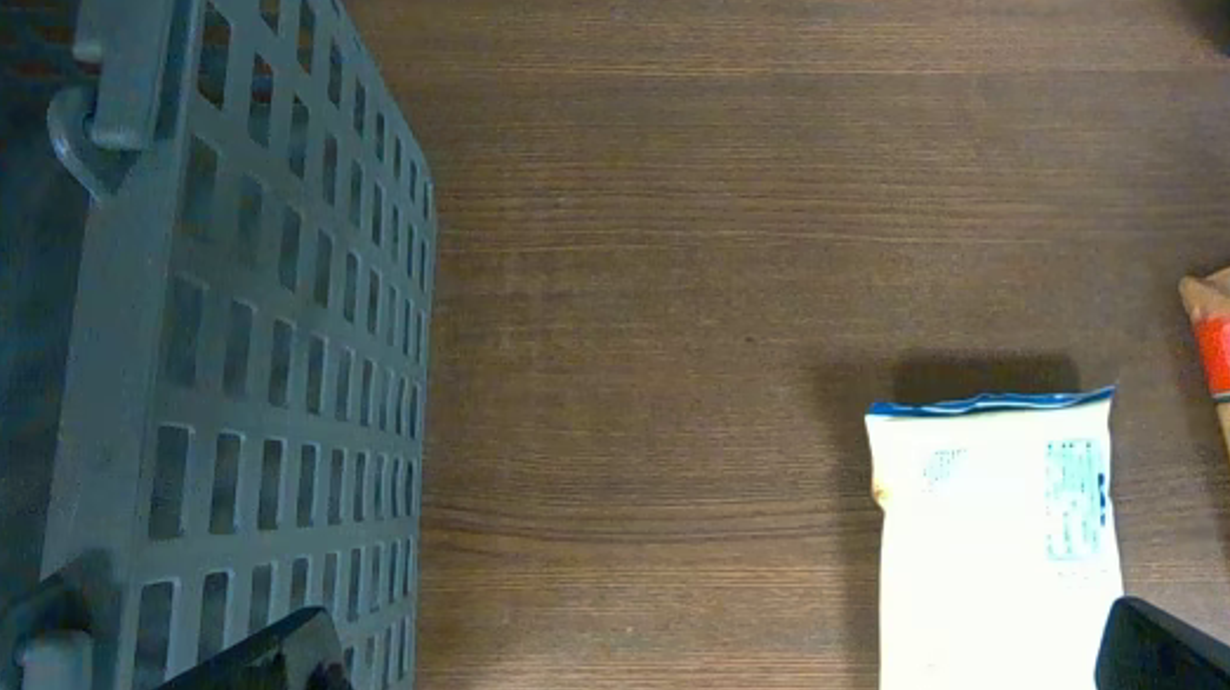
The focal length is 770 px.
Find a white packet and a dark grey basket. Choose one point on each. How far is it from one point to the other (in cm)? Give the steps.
White packet: at (993, 460), depth ≈ 38.3 cm
Dark grey basket: at (229, 491), depth ≈ 21.4 cm
Offset in the image plane ≈ 27.3 cm
Depth offset = 38.3 − 21.4 = 16.9 cm
Straight-line distance = √(offset in the image plane² + depth offset²) = √(27.3² + 16.9²) = 32.1 cm
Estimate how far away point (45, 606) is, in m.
0.152
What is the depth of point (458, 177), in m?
0.446
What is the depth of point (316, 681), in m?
0.089
